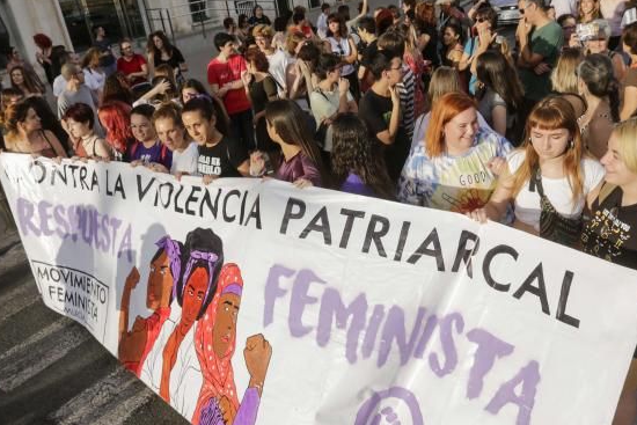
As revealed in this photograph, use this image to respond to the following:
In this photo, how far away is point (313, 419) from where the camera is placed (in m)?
2.78

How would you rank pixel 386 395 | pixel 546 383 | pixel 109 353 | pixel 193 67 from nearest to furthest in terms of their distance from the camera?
1. pixel 546 383
2. pixel 386 395
3. pixel 109 353
4. pixel 193 67

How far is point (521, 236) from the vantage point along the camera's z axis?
2.37 meters

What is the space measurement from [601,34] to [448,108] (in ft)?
13.0

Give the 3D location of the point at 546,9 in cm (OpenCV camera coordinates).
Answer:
(277, -246, 648)

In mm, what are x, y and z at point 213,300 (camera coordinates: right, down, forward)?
(-626, 531, 3335)

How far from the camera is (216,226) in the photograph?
135 inches

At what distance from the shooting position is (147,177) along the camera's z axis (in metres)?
3.93

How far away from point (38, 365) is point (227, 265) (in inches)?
84.5

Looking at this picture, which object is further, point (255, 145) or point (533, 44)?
point (255, 145)

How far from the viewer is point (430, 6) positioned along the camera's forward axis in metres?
8.64

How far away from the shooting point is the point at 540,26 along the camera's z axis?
6.42m

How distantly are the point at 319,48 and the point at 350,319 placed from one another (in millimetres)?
4696

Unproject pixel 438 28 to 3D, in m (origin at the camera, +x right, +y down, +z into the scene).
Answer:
(2.12, -3.24, 9.46)

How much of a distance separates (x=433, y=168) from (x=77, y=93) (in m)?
5.85

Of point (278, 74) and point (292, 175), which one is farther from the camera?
point (278, 74)

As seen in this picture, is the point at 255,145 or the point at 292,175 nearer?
the point at 292,175

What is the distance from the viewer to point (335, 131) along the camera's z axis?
3.52 m

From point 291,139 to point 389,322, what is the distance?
1605 mm

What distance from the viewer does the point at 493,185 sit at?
340 cm

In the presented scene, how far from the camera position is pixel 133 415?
3.72 meters

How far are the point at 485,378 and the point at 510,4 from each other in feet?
49.5

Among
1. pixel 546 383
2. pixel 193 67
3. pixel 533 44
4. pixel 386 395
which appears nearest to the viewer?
pixel 546 383
